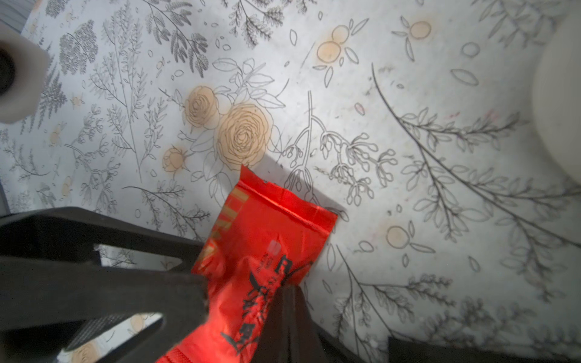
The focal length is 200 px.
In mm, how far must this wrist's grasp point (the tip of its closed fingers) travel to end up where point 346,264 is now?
31

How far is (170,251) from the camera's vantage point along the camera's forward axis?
4.41 inches

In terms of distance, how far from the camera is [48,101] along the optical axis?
0.215m

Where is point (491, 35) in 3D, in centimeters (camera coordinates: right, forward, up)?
(8.6, 8.5, 5.7)

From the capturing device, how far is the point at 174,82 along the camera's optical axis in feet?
0.492

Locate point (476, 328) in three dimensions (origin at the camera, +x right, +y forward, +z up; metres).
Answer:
(0.071, 0.077, -0.052)

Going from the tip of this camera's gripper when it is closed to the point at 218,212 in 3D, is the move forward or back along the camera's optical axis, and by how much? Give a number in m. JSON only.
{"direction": "forward", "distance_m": 0.030}

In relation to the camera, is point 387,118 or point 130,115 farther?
point 130,115

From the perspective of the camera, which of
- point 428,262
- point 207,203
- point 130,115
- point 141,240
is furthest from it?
point 130,115

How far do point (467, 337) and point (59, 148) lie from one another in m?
0.327

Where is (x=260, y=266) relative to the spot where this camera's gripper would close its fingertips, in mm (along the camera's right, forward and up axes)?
(-13, 1, 13)

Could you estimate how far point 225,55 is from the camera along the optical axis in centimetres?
13.5

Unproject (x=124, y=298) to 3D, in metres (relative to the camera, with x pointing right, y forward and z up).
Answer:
(-0.054, 0.068, -0.036)

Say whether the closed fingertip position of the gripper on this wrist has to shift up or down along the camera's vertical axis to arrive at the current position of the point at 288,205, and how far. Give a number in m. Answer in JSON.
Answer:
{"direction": "up", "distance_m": 0.039}

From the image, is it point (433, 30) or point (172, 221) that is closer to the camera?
point (433, 30)

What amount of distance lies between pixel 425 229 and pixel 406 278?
0.021 m

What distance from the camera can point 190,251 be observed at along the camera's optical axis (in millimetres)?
115

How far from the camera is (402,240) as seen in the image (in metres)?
0.089

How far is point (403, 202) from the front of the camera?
0.297 feet

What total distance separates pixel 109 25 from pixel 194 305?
0.245 metres

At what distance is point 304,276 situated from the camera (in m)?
0.099

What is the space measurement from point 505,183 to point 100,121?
0.272 meters

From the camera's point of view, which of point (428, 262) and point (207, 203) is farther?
point (207, 203)

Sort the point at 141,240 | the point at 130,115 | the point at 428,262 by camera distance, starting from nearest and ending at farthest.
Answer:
the point at 428,262, the point at 141,240, the point at 130,115

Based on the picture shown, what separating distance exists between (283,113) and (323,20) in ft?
0.171

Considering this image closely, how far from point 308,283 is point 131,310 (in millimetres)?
71

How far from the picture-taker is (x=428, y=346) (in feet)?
0.266
